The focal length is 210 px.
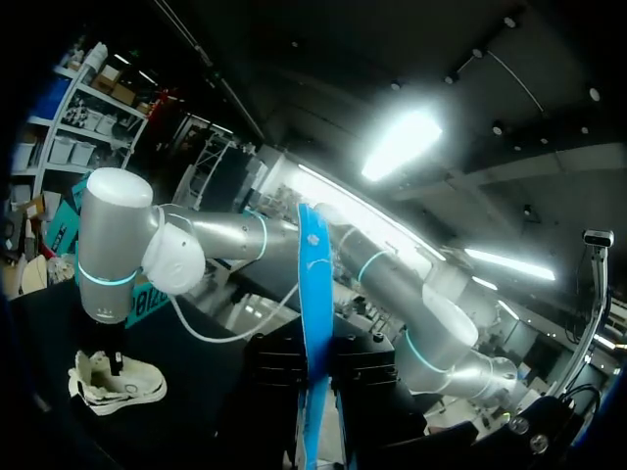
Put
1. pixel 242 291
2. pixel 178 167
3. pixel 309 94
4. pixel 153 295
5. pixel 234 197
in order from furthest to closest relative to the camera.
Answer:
pixel 178 167
pixel 309 94
pixel 234 197
pixel 242 291
pixel 153 295

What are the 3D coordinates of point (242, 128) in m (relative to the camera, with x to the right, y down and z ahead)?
(-2.127, -3.108, 4.819)

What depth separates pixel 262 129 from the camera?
16.526ft

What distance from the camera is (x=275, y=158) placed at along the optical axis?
599.1cm

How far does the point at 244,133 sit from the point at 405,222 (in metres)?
5.203

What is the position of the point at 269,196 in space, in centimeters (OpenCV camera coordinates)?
(-151.1, -137.2, 607.2)

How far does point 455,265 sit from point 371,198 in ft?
11.266

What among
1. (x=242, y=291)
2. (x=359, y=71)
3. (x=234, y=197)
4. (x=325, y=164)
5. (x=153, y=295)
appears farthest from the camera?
(x=325, y=164)

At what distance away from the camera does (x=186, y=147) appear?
3.571 metres

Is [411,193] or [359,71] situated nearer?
[359,71]

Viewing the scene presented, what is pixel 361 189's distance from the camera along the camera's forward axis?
18.256ft

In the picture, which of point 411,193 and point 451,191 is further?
point 411,193

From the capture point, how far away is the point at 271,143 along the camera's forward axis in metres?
5.832

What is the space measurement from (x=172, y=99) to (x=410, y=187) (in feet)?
16.547

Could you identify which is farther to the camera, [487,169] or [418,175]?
[418,175]

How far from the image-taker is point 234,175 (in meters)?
1.693

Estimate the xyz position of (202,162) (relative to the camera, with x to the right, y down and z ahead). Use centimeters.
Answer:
(-242.2, -164.1, 355.6)

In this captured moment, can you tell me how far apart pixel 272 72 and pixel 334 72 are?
124.1cm

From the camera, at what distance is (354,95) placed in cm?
241.4

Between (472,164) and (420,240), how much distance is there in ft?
12.414

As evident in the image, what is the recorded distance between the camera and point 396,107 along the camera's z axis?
222.7 centimetres

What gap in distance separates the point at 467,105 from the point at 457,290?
569.1 cm

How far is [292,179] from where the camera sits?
5997mm
